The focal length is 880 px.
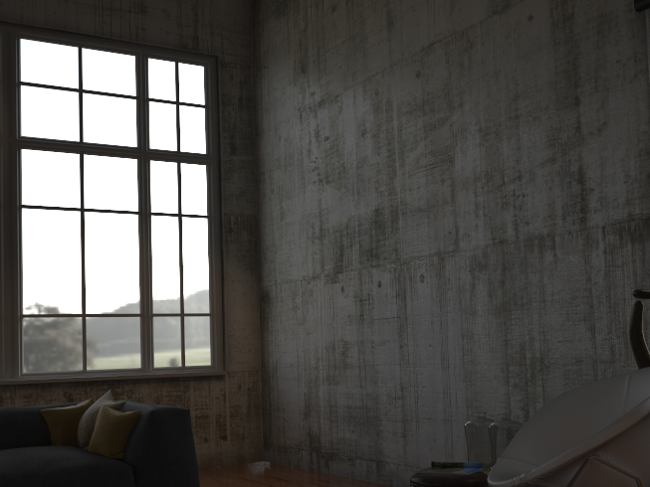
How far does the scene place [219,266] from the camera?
30.7 ft

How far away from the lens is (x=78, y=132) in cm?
880

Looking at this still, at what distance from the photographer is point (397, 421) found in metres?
7.21

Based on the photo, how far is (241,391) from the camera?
9250 millimetres

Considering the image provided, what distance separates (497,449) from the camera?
5362 mm

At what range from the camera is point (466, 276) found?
6536 mm

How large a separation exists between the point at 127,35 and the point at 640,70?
5.57 metres

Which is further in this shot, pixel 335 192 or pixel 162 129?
pixel 162 129

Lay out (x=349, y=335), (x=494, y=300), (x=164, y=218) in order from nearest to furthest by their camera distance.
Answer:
(x=494, y=300)
(x=349, y=335)
(x=164, y=218)

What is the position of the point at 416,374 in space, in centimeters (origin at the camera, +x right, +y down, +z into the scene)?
(73, 105, 701)

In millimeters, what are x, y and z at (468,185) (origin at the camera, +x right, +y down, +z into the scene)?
(1064, -430, 6560)

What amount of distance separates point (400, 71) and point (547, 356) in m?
2.82

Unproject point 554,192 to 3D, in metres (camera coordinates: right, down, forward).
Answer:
(1.51, -0.34, 5.80)

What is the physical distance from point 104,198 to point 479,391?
174 inches

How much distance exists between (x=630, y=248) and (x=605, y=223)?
26 cm

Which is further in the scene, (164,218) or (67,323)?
(164,218)

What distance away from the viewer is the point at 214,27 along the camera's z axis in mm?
9626

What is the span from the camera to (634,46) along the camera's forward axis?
529 cm

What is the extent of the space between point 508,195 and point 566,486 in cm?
316

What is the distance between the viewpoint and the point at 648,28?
5.24 m

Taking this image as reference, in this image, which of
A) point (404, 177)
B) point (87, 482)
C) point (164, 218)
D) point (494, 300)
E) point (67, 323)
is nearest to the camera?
point (87, 482)

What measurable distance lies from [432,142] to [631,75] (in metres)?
1.95

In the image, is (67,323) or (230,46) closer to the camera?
(67,323)
